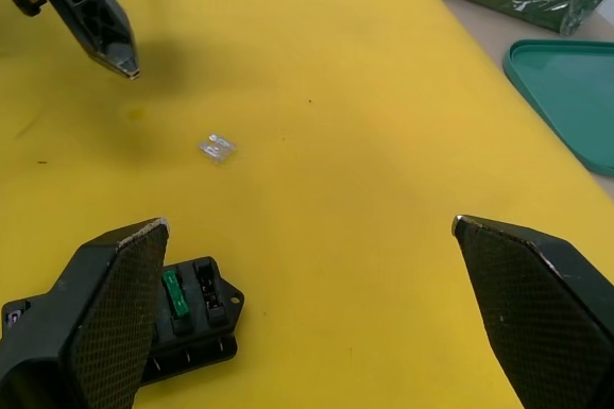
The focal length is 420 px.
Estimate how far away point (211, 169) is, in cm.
24.6
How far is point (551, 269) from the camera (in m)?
0.069
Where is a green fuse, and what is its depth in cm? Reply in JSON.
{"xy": [170, 279], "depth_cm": 17.5}
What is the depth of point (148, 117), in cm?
25.8
